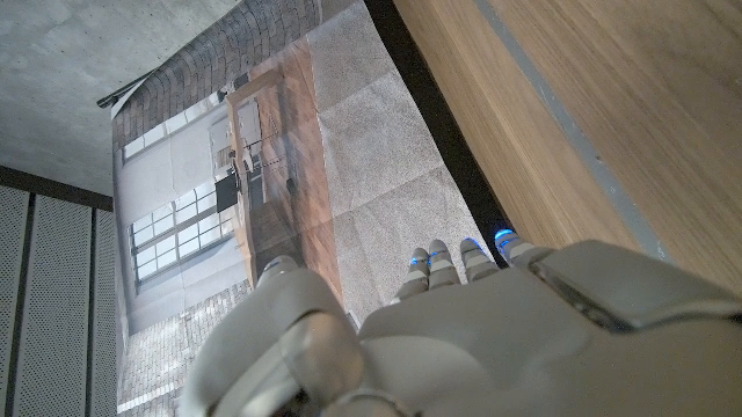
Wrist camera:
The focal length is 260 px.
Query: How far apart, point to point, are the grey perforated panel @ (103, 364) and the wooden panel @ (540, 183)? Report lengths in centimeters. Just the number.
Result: 162.7
